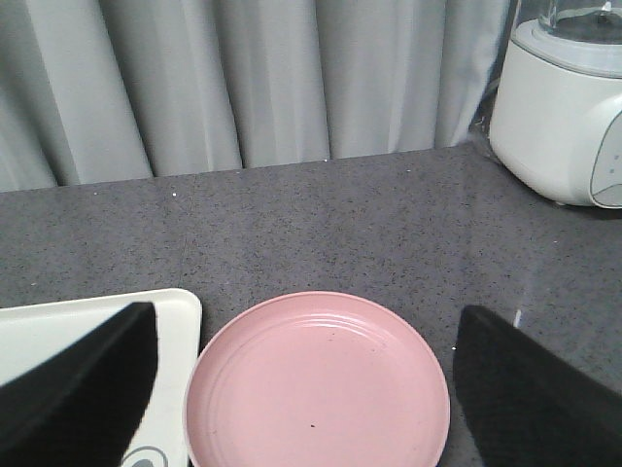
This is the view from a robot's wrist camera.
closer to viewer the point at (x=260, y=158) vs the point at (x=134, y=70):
the point at (x=134, y=70)
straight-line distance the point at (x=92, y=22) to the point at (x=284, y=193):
30.0 centimetres
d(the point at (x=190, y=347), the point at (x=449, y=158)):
45.1 centimetres
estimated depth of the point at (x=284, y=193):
64.3 centimetres
